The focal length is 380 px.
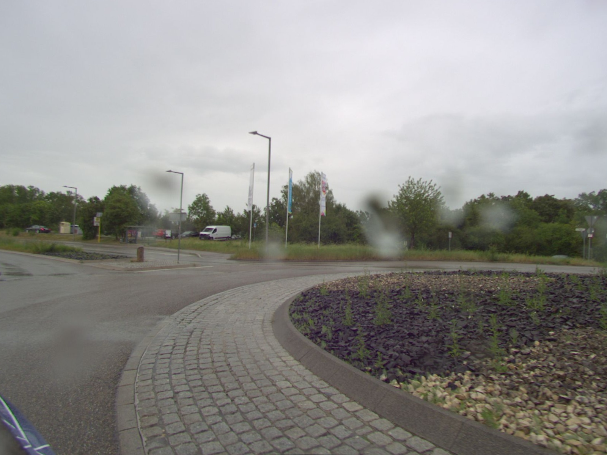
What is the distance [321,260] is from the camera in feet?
80.4

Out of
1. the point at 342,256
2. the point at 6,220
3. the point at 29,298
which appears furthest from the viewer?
the point at 6,220

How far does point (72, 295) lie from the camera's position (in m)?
10.2

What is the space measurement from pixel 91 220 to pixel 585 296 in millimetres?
62524

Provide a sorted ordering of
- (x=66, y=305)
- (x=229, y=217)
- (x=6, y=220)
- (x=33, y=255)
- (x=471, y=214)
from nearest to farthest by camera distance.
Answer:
(x=66, y=305) → (x=33, y=255) → (x=229, y=217) → (x=471, y=214) → (x=6, y=220)

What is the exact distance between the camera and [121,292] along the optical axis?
10561mm

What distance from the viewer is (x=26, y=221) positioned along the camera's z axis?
3144 inches

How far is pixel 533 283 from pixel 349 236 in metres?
53.7

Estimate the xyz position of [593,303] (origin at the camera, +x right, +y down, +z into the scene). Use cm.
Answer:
(477, 121, 612)

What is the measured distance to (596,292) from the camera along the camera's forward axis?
6812 mm

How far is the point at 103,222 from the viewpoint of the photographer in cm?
5613

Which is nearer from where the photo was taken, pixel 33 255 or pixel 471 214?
pixel 33 255

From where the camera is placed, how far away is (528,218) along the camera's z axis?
205 ft

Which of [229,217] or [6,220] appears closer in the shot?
[229,217]

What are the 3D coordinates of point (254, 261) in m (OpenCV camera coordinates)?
(-3.23, 2.15, 25.28)

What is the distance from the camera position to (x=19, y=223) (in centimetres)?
7941

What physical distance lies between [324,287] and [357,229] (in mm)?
51868

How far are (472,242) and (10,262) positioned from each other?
53.4 m

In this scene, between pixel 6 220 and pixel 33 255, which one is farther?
pixel 6 220

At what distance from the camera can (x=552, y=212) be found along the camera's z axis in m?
69.6

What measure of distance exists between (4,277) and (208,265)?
29.8 ft

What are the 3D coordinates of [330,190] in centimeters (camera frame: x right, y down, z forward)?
(423, -561, 5908)

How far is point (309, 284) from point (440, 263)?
43.1 feet
